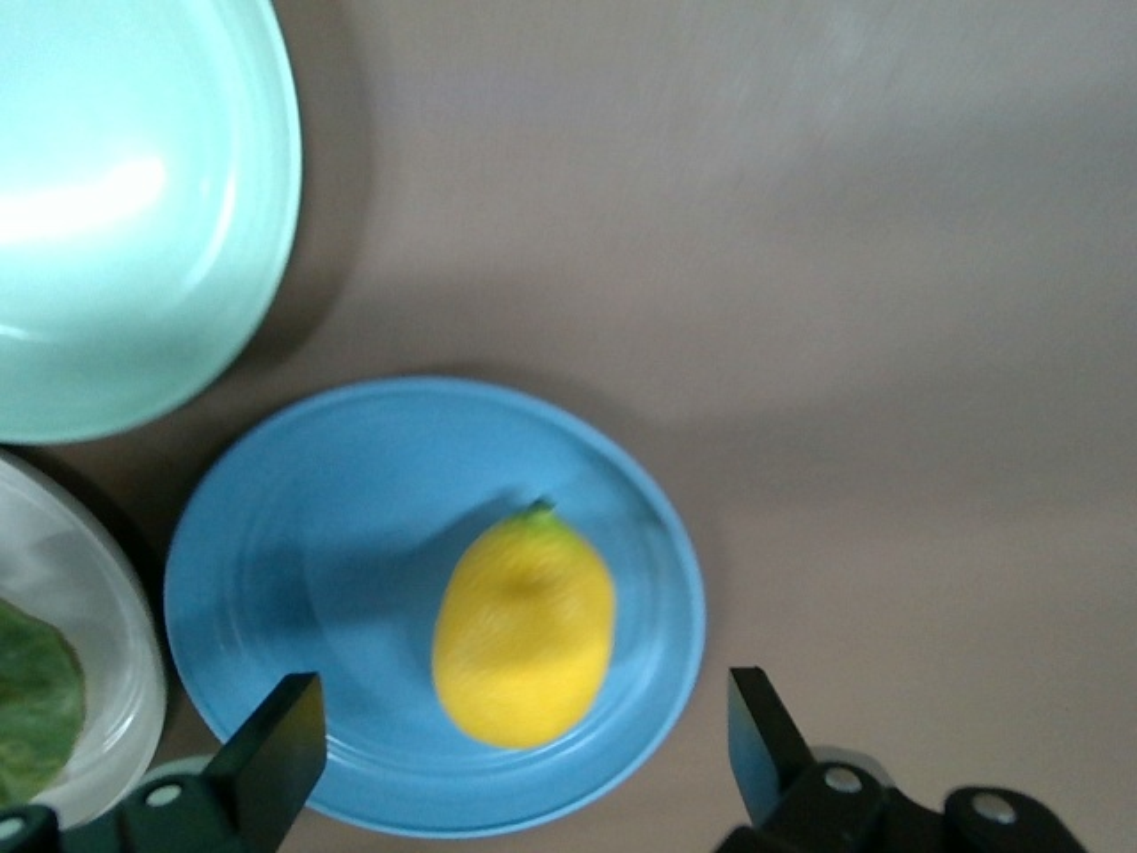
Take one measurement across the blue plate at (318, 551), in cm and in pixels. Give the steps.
Real span ≈ 20.0 cm
Edges: (166, 608), (704, 608)
Apparent span = 704 − 166 = 538 px
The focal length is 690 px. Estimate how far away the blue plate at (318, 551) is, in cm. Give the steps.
Depth = focal length × real span / apparent span = 690 × 20.0 / 538 = 25.7 cm
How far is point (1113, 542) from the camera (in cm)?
27.4
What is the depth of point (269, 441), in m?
0.236
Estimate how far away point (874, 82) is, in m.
0.219
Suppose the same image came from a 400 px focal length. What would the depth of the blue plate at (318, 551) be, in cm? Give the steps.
Depth = focal length × real span / apparent span = 400 × 20.0 / 538 = 14.9 cm
